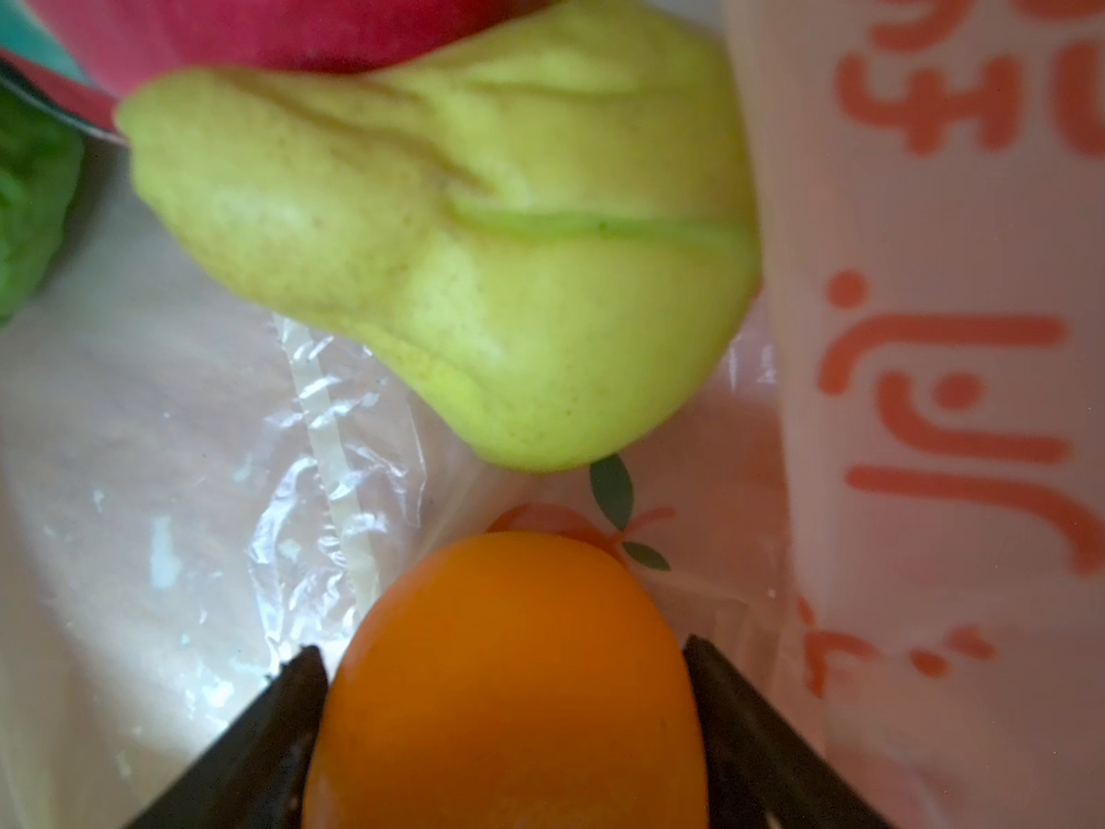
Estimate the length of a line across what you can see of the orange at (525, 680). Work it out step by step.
Real span ~ 6.0 cm
Edge pixels: (333, 680), (688, 680)
Span in pixels = 688 - 333 = 355 px
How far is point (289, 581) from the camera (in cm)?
12.8
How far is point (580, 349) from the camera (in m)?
0.064
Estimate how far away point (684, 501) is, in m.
0.116
